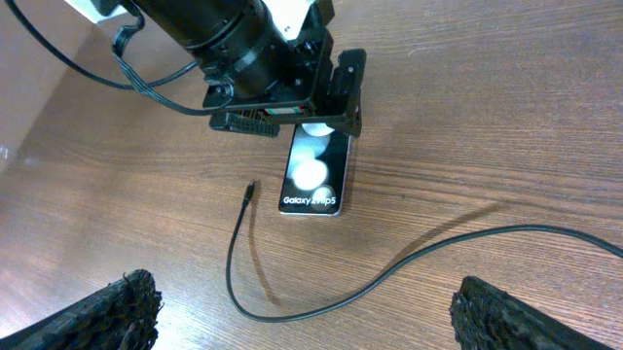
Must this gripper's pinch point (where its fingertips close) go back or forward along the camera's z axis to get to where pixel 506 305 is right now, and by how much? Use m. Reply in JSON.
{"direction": "back", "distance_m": 0.022}

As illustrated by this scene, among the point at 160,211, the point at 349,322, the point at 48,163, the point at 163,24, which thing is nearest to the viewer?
the point at 163,24

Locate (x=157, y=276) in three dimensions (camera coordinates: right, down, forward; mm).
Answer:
(-184, 124, 381)

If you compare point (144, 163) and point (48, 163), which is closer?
point (144, 163)

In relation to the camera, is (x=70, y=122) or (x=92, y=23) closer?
(x=70, y=122)

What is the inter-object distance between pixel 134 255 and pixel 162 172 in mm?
120

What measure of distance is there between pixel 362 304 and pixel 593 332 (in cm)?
15.0

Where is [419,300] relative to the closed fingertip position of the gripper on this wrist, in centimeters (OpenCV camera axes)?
(8.7, 6.5, 15.3)

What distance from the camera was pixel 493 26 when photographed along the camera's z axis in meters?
0.317

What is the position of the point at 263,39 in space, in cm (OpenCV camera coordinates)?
(-2.9, -8.5, 19.9)

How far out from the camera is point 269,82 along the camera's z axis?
216 millimetres

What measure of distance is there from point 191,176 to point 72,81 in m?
0.600

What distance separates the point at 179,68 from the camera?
0.565m

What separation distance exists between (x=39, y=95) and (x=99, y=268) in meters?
0.613

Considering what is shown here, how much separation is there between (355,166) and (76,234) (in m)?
0.462

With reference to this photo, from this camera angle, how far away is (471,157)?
27.4 centimetres

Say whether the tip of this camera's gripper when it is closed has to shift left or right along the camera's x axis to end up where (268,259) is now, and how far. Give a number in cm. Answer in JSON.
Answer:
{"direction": "left", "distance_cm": 4.1}

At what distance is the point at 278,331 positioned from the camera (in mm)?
287

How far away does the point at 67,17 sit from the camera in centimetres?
81.8

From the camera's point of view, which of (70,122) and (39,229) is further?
(70,122)

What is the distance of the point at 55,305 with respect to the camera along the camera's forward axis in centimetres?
44.6

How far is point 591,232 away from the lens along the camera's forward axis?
217mm

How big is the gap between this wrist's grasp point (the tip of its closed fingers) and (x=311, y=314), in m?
0.205

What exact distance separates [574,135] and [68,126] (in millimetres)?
849

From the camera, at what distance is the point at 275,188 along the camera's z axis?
35.5 centimetres

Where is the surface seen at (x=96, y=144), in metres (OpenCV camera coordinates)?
(-0.396, -0.056, 0.586)

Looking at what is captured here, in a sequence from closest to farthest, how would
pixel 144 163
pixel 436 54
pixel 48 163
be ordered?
pixel 436 54 < pixel 144 163 < pixel 48 163
